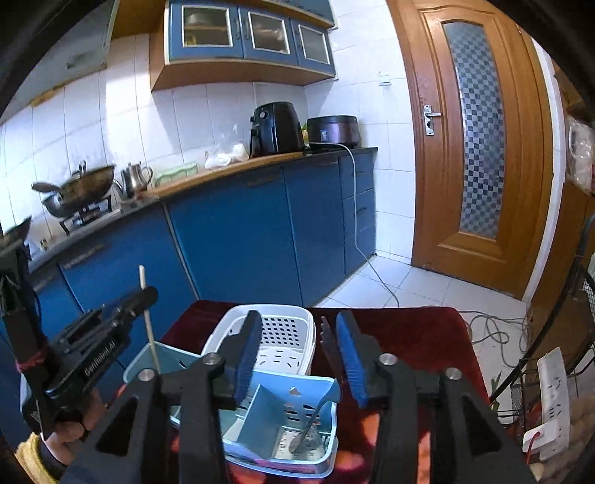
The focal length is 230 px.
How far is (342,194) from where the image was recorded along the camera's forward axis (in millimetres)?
1159

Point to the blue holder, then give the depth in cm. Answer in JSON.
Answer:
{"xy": [283, 406], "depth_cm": 18.1}

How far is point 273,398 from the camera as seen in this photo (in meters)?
0.175

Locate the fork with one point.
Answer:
[327, 335]

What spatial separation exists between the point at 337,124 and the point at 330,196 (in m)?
0.459

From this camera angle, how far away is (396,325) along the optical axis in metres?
0.348

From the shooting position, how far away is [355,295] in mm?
1290

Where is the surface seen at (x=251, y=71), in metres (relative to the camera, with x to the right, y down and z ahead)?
(-0.250, -0.993, 0.890)

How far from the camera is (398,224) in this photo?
1.407m

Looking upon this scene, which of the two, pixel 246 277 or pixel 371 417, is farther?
pixel 246 277

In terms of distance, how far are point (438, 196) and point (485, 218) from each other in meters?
0.325

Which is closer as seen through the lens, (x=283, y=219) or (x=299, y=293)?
(x=283, y=219)

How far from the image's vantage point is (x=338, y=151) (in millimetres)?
1022

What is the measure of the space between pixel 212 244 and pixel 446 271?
136.5cm

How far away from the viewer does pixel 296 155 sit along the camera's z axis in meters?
0.860

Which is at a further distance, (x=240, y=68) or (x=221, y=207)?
(x=240, y=68)

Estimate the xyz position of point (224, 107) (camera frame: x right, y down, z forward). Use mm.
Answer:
(-416, -851, 1036)

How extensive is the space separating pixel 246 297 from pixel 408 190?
44.40 inches

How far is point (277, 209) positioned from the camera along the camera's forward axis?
34.48 inches
